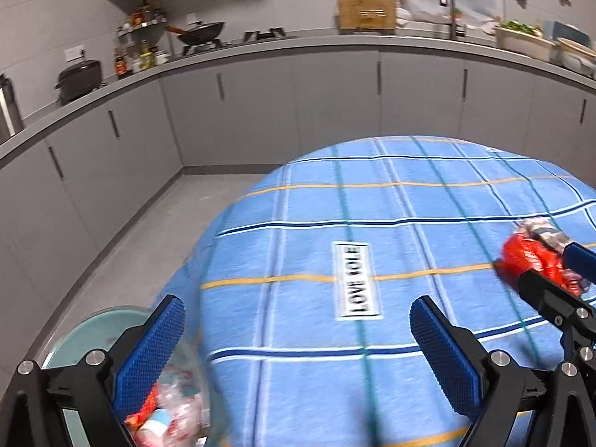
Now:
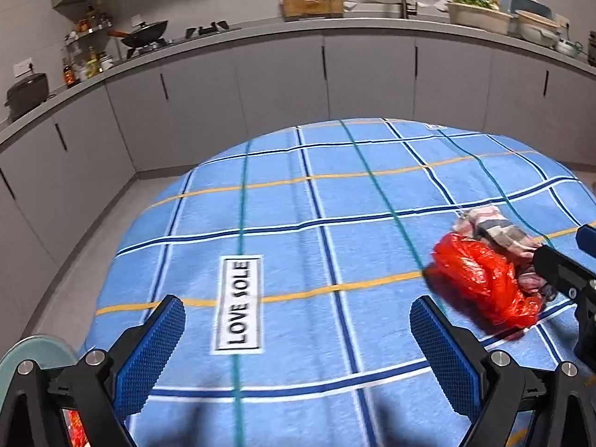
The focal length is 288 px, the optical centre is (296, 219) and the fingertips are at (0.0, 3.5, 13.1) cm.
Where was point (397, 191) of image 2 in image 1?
[467, 201]
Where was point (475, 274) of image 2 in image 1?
[534, 264]
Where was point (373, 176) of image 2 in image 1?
[446, 187]
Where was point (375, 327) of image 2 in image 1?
[463, 302]
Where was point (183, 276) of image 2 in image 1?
[301, 256]
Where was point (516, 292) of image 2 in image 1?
[562, 280]
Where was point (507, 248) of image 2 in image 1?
[555, 248]
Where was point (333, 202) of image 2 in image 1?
[418, 205]
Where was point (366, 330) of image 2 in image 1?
[457, 304]
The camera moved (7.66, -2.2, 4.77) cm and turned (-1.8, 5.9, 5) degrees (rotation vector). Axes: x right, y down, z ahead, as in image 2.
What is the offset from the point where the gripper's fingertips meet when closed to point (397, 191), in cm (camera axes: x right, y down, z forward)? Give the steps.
In image 1: (467, 201)
Lens distortion: too large to triangulate
Estimated depth ~ 31.1 cm
Right of the camera ~ 11.4 cm
Down from the camera ~ -3.2 cm
Offset = (right, down, depth) - fingertips = (11.4, -3.2, 31.1) - (0.0, 3.5, 13.1) = (11.4, -6.7, 18.0) cm
Would the fingertips close on that exact spot? no
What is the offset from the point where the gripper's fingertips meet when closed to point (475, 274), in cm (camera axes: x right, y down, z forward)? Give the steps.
In image 1: (534, 264)
Lens distortion: significant, but it mostly cancels in the depth
With the camera's turn undone = (534, 264) rotated by (1.8, -5.9, -5) degrees = (490, 234)
Disparity in y = 234 - 274 = -40 px
Pixels from centre = 234 - 219 = 15 px
Depth = (focal length * move down - pixels from centre * move ahead) / disparity = (288 * (-2.2) - 15 * 4.77) / (-40) = (-633.6 - 71.55) / (-40) = -705.15 / (-40) = 17.6 cm
Right of the camera ~ 12.9 cm
Down from the camera ~ 4.0 cm
Offset = (right, down, depth) - fingertips = (12.9, 4.0, 17.6) - (0.0, 3.5, 13.1) = (12.9, 0.5, 4.5) cm
Would the fingertips close on that exact spot? no
